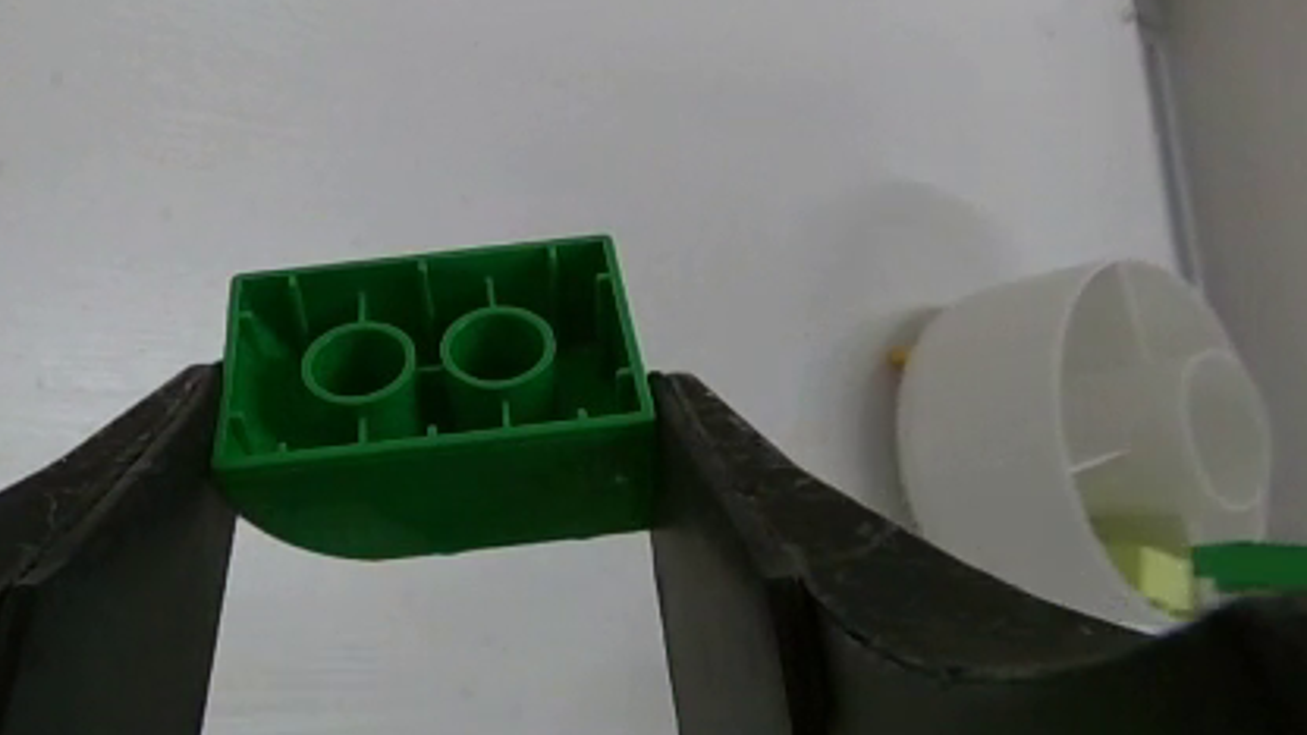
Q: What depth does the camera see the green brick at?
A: Around 14.7 centimetres.
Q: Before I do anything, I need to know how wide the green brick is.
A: Around 4.8 centimetres.
